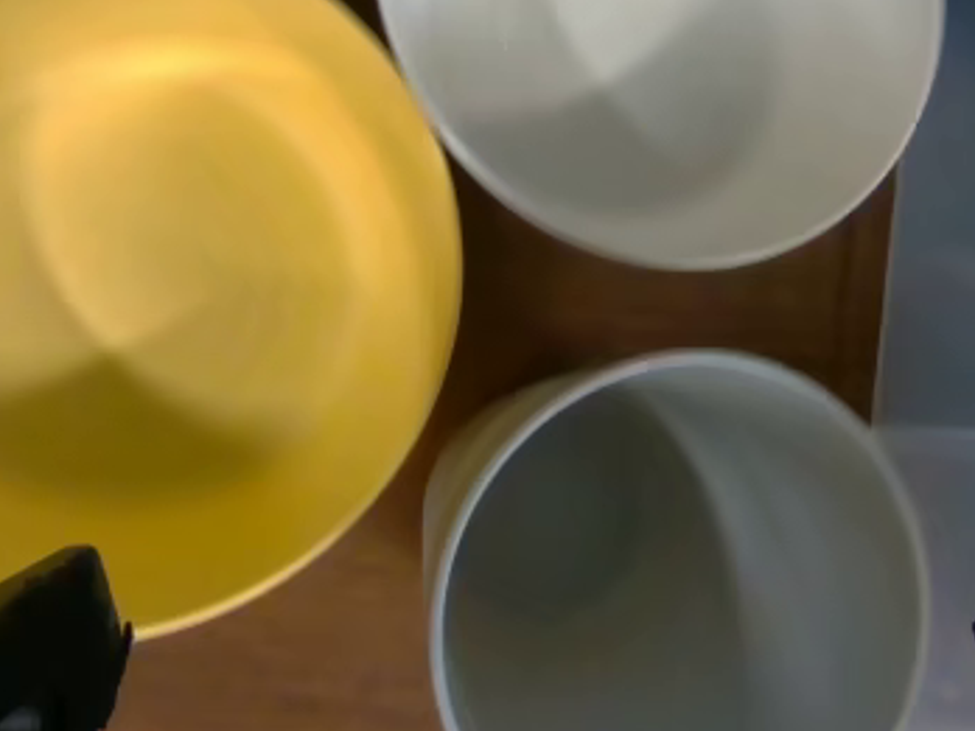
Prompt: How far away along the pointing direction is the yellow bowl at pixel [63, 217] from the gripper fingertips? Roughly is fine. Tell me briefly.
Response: Around 10 cm to go.

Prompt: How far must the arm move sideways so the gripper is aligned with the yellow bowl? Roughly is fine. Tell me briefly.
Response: Close to 10 cm to the left.

